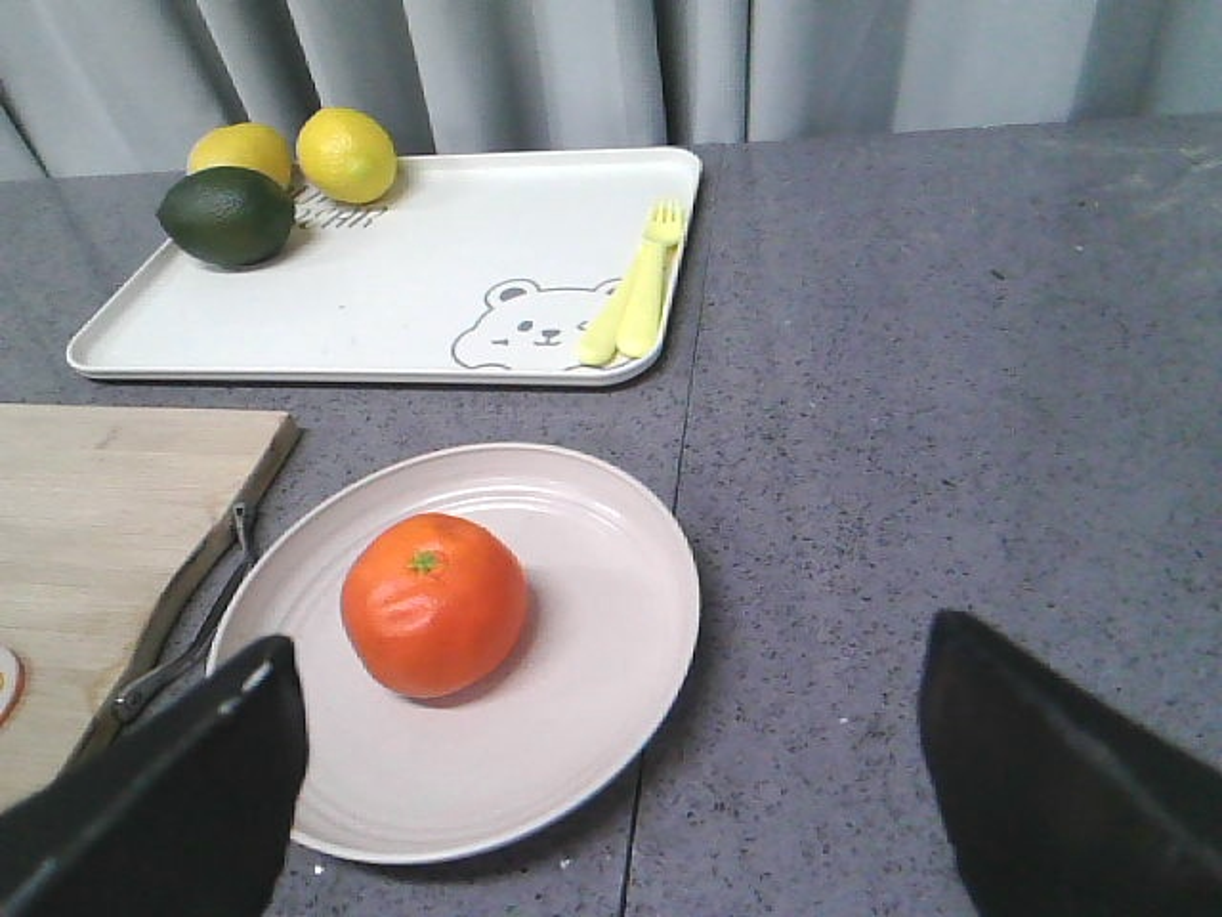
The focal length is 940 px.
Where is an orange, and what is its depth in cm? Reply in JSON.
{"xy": [434, 600], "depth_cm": 34.9}
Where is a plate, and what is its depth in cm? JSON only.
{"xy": [413, 782], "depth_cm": 35.3}
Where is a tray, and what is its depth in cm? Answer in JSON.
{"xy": [499, 247], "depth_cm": 63.7}
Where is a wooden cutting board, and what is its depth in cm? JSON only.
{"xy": [117, 495], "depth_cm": 47.8}
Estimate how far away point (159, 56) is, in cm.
74.5
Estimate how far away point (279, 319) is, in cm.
60.6
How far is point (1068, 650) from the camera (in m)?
0.359
